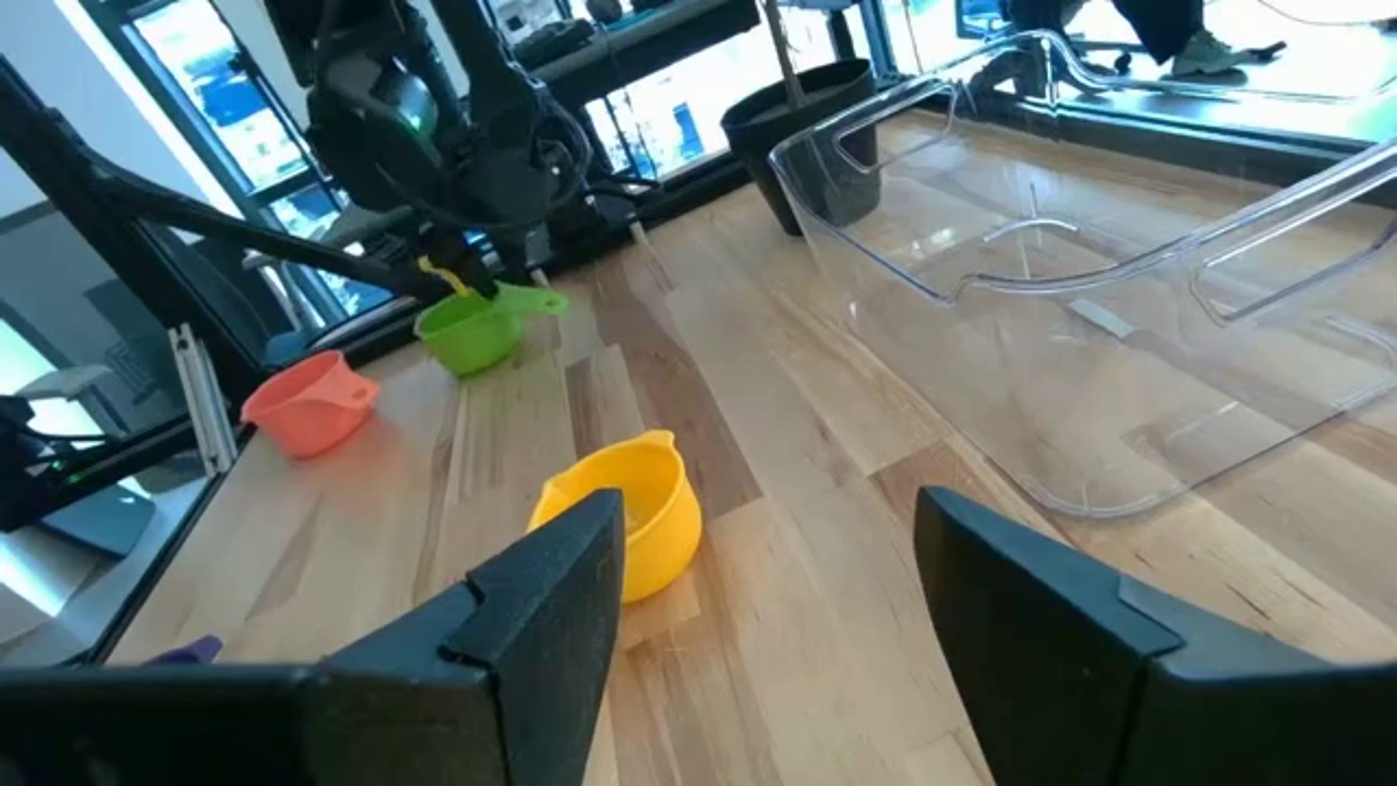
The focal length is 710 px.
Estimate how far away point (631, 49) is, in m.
1.07
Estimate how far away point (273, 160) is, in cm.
309.9
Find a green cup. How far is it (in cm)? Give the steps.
Pixel: (468, 328)
Endpoints: (431, 350), (551, 290)
Apparent span = √((551 − 431)² + (350 − 290)²) = 134 px
Physical span ≈ 10.7 cm
Distance = focal length × physical span / apparent span = 710 × 10.7 / 134 = 56.7 cm
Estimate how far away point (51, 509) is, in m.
0.71
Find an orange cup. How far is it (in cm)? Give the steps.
Pixel: (313, 402)
Endpoints: (276, 442), (347, 365)
Apparent span = √((347 − 276)² + (442 − 365)²) = 105 px
Physical span ≈ 8.1 cm
Distance = focal length × physical span / apparent span = 710 × 8.1 / 105 = 54.8 cm
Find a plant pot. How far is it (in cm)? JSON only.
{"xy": [758, 123], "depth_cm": 49.9}
